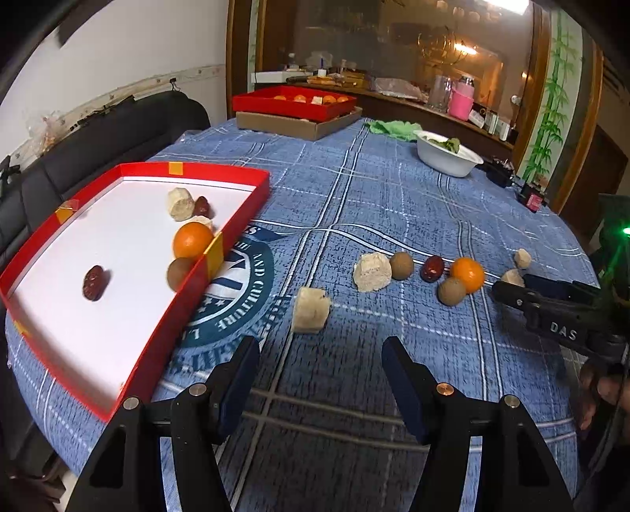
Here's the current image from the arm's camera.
<question>Compute the depth of pixel (348, 297) in camera coordinates.</question>
<answer>16.9 cm</answer>
<question>Camera distance of pixel (297, 331)?</question>
<answer>13.8 cm</answer>
<question>Give the depth of pixel (380, 188) relative to the camera.</question>
<answer>29.0 cm</answer>
<question>How far from the camera would you say pixel (283, 469) is?</question>
<answer>9.1 cm</answer>
<question>Please identify which of pixel (181, 344) and pixel (235, 292) is nearest the camera.</question>
<answer>pixel (181, 344)</answer>
